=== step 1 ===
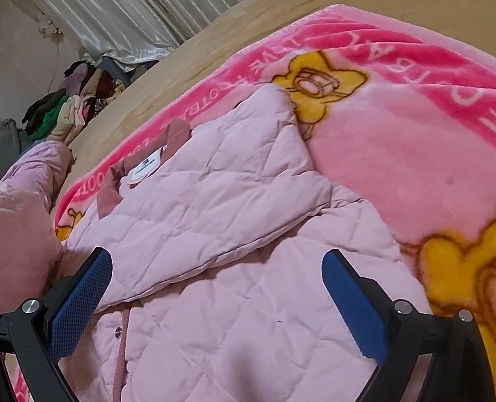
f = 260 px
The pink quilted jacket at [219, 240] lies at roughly 0.22 meters from the camera.
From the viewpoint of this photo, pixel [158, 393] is 0.17 meters away.
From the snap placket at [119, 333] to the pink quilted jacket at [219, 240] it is 0.17 meters.
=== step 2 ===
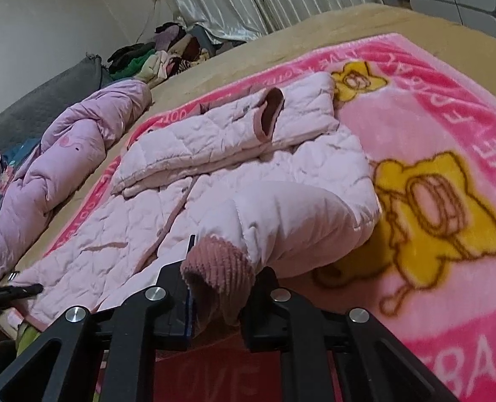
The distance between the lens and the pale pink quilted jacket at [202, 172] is 0.44 meters.
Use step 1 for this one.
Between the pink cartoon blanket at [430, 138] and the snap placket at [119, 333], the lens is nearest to the pink cartoon blanket.
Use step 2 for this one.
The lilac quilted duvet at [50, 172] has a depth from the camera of 0.78 meters.
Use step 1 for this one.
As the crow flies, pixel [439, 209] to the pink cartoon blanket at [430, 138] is 0.07 meters.
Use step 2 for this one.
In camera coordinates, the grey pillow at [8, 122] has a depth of 1.06 meters.
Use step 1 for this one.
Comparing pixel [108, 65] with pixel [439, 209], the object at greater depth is pixel [108, 65].
